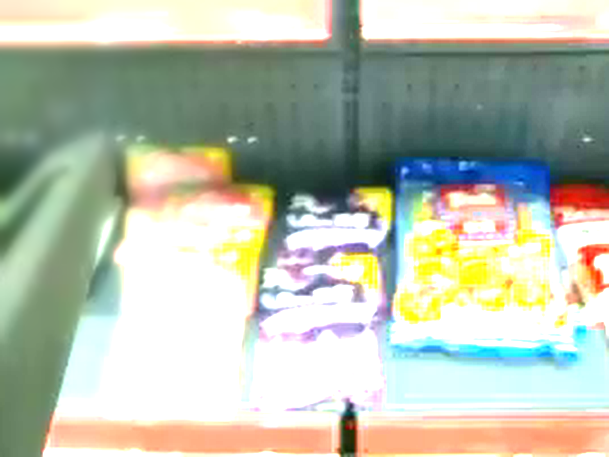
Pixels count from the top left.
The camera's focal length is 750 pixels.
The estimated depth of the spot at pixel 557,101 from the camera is 743 mm.
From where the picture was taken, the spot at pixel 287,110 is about 771 mm away.
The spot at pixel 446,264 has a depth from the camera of 687 mm.
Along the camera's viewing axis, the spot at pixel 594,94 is 734 mm out.
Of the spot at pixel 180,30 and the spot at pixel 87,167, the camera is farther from the spot at pixel 180,30.
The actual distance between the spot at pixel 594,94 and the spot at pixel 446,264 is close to 244 mm.
